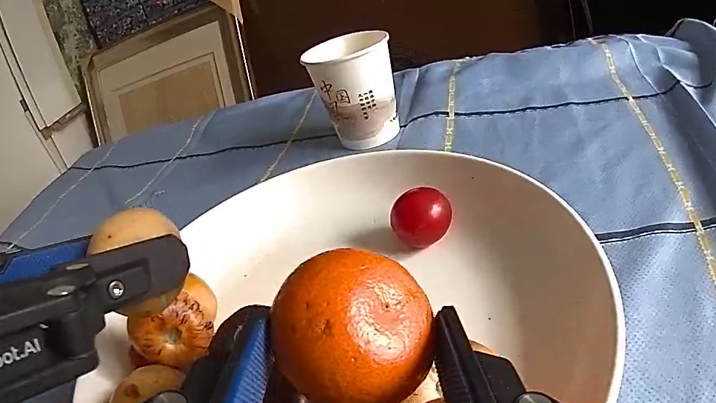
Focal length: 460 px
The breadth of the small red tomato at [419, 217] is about 3.3 centimetres.
